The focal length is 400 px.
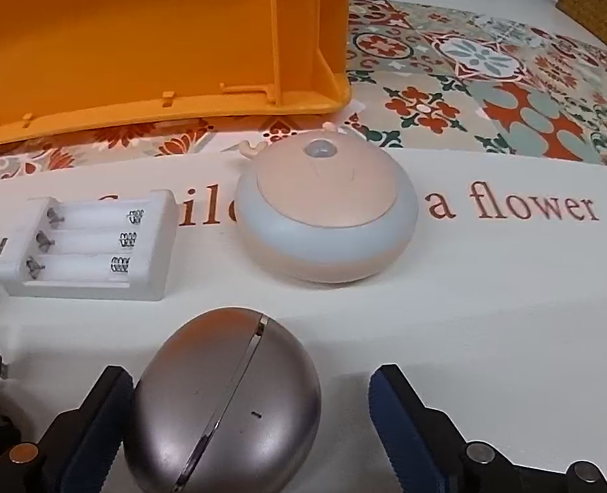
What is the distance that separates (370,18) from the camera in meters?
0.348

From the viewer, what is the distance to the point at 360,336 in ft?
0.461

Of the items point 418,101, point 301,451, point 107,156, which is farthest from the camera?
point 418,101

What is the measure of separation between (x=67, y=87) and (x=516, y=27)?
487mm

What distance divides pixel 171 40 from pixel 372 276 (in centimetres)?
15.0

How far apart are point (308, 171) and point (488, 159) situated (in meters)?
0.125

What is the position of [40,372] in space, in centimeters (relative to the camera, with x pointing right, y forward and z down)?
(-9.7, 12.2, 4.7)

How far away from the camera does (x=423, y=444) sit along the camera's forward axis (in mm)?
78

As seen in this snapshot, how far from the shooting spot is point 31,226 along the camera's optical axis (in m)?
0.147

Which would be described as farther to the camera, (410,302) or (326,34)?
(326,34)

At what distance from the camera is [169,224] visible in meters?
0.159

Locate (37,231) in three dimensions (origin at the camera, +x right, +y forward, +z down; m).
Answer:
(-0.114, 0.147, -0.008)

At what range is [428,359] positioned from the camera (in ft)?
0.444

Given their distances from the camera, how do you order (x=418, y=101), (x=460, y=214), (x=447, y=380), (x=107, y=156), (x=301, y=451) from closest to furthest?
(x=301, y=451) < (x=447, y=380) < (x=460, y=214) < (x=107, y=156) < (x=418, y=101)

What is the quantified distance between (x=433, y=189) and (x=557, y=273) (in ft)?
0.241

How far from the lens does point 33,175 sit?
0.631ft

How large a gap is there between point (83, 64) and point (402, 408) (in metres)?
0.219

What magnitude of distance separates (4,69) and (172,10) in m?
0.110

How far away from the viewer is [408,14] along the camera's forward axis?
36.7 centimetres

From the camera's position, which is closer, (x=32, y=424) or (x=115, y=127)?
(x=32, y=424)

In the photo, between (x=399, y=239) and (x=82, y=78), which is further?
(x=82, y=78)

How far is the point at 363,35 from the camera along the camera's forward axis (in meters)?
0.314

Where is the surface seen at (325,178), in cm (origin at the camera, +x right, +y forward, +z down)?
(0.8, 14.3, -2.4)
